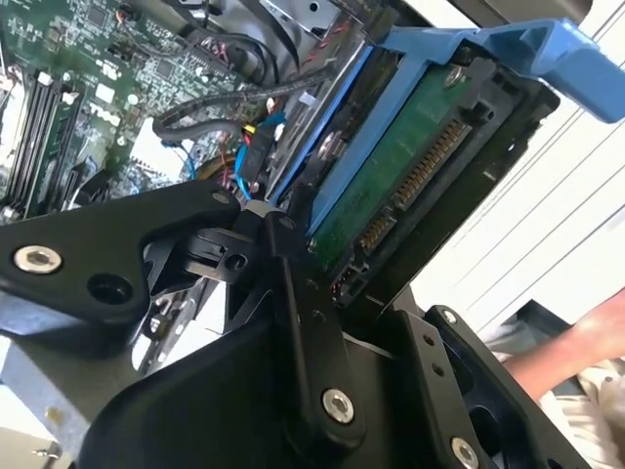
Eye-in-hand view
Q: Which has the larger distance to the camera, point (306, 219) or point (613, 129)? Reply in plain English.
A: Of point (306, 219) and point (613, 129), the more distant from the viewpoint is point (613, 129).
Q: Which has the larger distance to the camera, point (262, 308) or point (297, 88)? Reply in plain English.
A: Of point (262, 308) and point (297, 88), the more distant from the viewpoint is point (297, 88).
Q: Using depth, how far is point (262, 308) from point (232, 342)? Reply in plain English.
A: The direct distance between point (262, 308) and point (232, 342) works out to 17 millimeters.
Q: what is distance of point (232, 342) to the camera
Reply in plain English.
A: Judging by eye, point (232, 342) is 76 millimeters from the camera.
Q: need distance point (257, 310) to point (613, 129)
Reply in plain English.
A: The 3D distance between point (257, 310) and point (613, 129) comes to 412 millimeters.
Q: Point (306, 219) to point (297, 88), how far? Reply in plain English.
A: Measured point to point, point (306, 219) and point (297, 88) are 109 millimeters apart.
